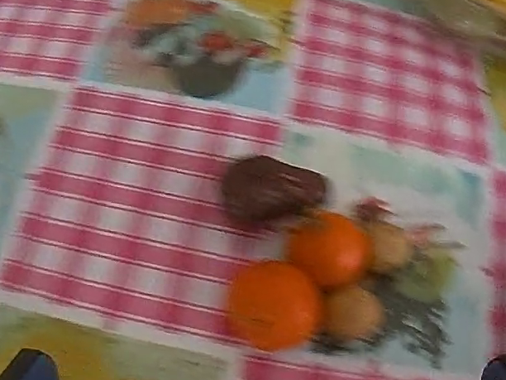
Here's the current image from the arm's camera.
How wide should I open the fingers to get around the orange @ [277, 307], in cm? 4.0 cm
Can I get the width of the dark wrinkled fruit @ [258, 187], in cm? About 2.9 cm across.
How far into the scene is the orange @ [277, 307], counting from the camera, in cm? It's about 20.5 cm away.
